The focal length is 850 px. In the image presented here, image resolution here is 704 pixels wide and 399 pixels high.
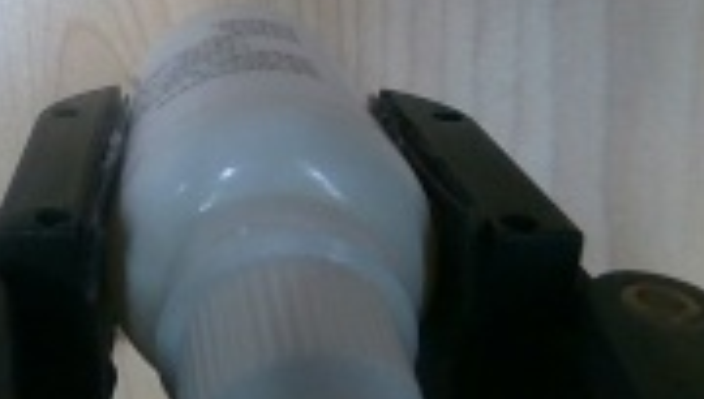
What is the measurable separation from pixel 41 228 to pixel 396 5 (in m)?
0.124

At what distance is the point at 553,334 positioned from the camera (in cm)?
8.3

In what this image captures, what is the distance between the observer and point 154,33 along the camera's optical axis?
0.172 meters

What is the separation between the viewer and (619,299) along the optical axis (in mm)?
78

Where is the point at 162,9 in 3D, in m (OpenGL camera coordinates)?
(-0.039, 0.039, -0.170)

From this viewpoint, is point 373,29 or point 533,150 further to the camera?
point 533,150

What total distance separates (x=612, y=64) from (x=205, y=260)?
0.148 meters

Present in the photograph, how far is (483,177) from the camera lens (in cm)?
8.8

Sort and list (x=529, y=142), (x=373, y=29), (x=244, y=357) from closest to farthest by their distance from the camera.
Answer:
(x=244, y=357) → (x=373, y=29) → (x=529, y=142)

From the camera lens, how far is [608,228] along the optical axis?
0.719ft

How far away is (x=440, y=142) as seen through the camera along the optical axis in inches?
3.69

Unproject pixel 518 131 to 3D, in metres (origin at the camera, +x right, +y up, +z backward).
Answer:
(0.036, 0.016, -0.202)

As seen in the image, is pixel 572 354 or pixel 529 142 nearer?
pixel 572 354

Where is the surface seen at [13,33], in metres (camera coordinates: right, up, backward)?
(-0.069, 0.034, -0.164)

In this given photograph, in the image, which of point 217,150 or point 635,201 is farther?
point 635,201

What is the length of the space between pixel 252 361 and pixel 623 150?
16.2 centimetres

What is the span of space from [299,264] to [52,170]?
1.09 inches

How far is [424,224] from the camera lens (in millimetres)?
85

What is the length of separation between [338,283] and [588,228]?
0.156 meters

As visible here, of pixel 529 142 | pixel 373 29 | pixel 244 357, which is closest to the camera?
pixel 244 357

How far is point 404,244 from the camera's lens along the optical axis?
82mm

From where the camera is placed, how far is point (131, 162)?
3.25 inches

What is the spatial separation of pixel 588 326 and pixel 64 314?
4.4cm
